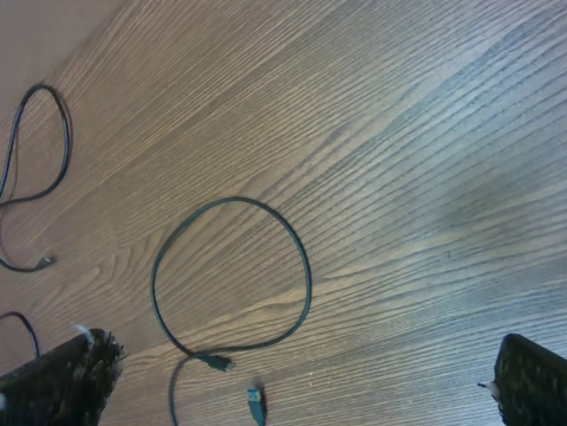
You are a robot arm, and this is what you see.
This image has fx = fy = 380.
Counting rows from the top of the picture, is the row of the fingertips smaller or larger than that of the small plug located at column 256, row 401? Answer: smaller
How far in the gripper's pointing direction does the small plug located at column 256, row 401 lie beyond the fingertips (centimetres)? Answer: ~21.0 cm
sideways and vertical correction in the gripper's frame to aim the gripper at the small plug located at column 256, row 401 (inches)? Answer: 2.3 in to the left, then 10.9 in down
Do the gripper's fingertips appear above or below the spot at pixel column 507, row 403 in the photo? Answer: above
